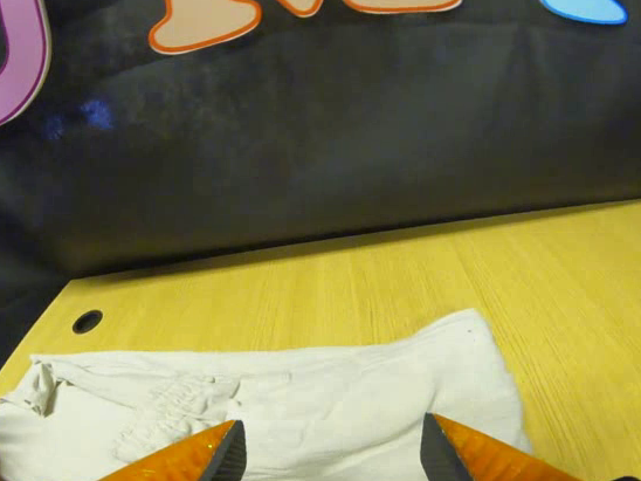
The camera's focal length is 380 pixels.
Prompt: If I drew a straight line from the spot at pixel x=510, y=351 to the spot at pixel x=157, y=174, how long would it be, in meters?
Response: 0.455 meters

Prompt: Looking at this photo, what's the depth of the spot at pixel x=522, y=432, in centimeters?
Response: 20.9 centimeters

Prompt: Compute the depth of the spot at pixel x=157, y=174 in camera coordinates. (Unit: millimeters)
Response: 434 millimeters

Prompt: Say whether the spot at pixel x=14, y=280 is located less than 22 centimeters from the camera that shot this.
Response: no

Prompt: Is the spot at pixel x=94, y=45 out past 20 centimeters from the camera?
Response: yes

